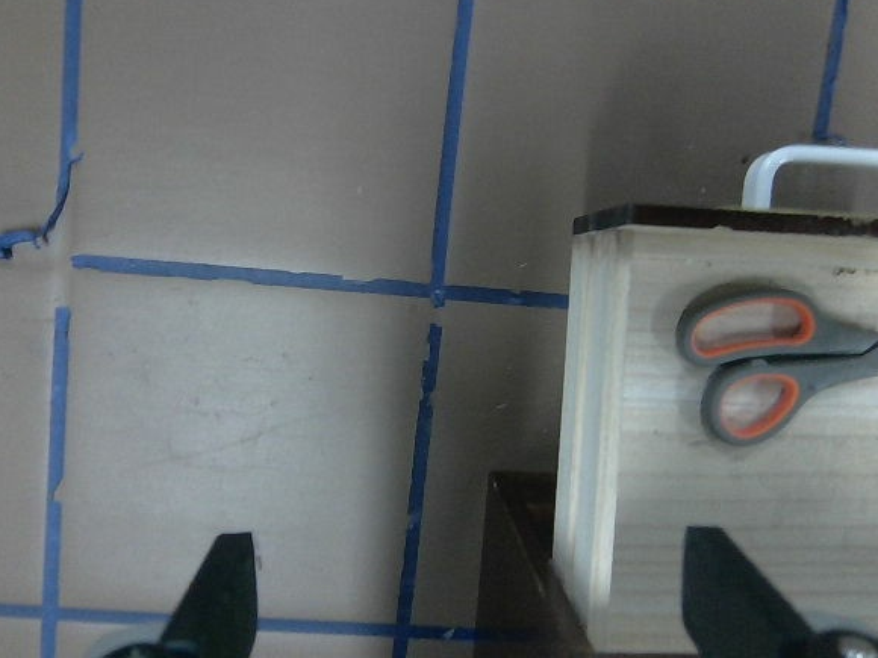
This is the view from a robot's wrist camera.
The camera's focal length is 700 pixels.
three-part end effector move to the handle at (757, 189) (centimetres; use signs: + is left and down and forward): (-18.7, -9.3, +25.1)
